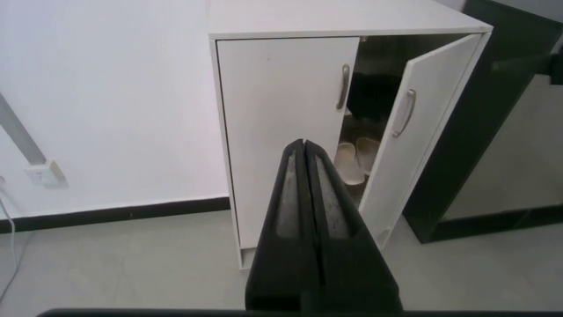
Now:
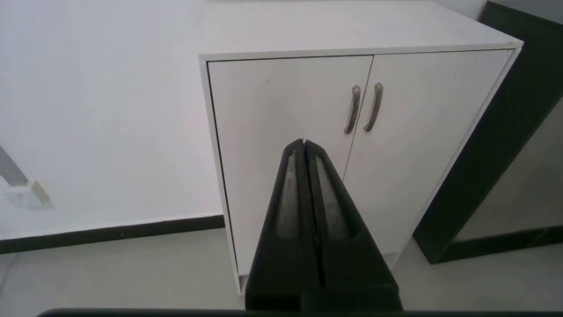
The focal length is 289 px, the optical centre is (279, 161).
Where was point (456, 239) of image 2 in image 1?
[444, 218]
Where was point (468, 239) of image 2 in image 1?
[455, 218]
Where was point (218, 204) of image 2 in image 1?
[224, 187]
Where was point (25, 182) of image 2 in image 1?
[43, 161]
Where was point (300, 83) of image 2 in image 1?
[296, 61]
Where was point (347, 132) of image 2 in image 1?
[338, 108]
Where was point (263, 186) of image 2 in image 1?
[264, 157]
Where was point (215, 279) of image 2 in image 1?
[219, 256]
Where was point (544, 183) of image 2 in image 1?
[524, 164]
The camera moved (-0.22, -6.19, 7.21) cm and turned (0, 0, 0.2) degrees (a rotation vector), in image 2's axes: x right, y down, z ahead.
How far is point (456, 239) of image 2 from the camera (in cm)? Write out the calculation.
Same point in image 1: (444, 218)
Lens distortion: small
Without the rotation = (444, 218) rotated by (0, 0, -0.2) degrees = (444, 217)
Parallax in y = 217 - 239 = -22 px
Pixels from centre = 217 - 161 = 56 px
Depth = (focal length * move down - pixels from centre * move ahead) / parallax = (289 * (-6.19) - 56 * 7.21) / (-22) = (-1788.91 - 403.76) / (-22) = -2192.67 / (-22) = 99.7 cm
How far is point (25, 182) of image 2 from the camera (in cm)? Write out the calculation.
Same point in image 1: (43, 161)
Lens distortion: small
Without the rotation = (43, 161) rotated by (0, 0, -0.2) degrees = (43, 162)
Parallax in y = 162 - 182 = -20 px
Pixels from centre = 162 - 161 = 1 px
Depth = (focal length * move down - pixels from centre * move ahead) / parallax = (289 * (-6.19) - 1 * 7.21) / (-20) = (-1788.91 - 7.21) / (-20) = -1796.12 / (-20) = 89.8 cm
